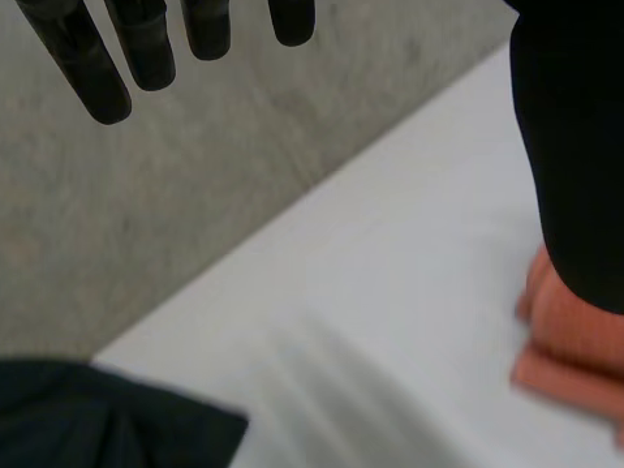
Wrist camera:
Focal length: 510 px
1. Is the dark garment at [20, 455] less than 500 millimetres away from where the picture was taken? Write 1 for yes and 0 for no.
1
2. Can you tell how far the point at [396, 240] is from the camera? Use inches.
The point at [396, 240] is at a depth of 17.1 inches.
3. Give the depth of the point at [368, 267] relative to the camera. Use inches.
The point at [368, 267] is at a depth of 16.6 inches.
